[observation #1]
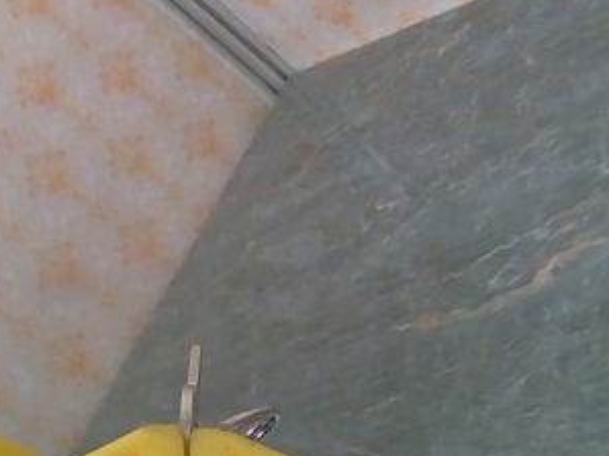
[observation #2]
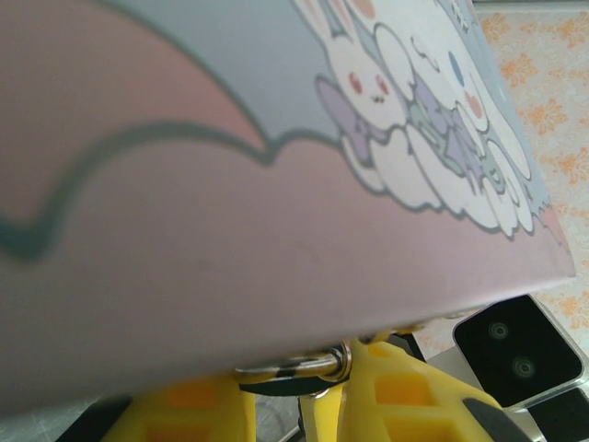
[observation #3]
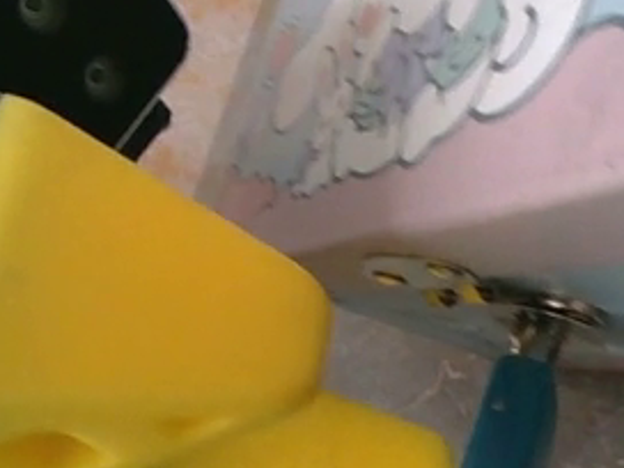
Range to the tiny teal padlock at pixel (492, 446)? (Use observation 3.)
3.9 inches
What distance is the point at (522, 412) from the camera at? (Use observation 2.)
6.1 inches
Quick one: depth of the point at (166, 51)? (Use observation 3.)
7.6 inches
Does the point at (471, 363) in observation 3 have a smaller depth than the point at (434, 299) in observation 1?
yes
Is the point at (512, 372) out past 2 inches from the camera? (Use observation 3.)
yes
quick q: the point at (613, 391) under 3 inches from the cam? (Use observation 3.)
no
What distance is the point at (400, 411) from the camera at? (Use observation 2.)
2.3 inches
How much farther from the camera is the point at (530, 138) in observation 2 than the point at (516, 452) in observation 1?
8.2 inches
